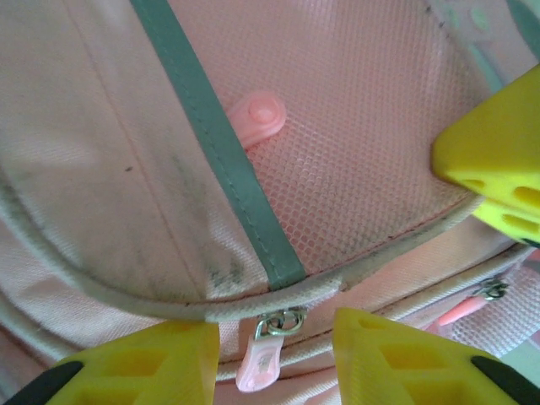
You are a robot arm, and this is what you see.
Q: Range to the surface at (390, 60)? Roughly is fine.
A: The camera sees the surface at (390, 60) at a depth of 0.11 metres.
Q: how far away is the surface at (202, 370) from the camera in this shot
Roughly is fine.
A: Looking through the camera, the surface at (202, 370) is about 0.08 metres away.
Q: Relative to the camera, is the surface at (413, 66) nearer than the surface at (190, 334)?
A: no
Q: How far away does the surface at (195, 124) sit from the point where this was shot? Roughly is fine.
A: The distance from the camera to the surface at (195, 124) is 0.09 metres.
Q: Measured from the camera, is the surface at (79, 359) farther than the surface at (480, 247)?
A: no
